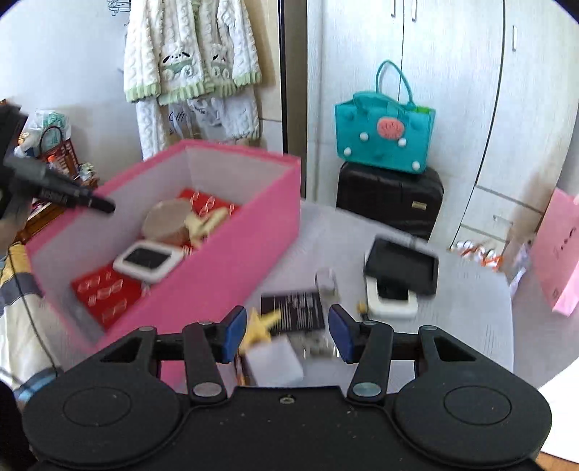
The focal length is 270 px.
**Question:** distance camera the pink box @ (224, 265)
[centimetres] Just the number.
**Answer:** 23.0

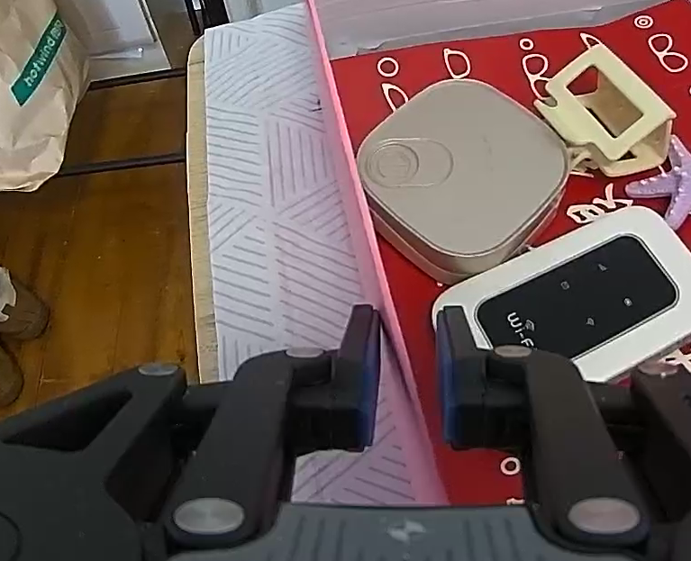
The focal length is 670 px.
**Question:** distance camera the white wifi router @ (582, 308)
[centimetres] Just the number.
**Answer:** 22.6

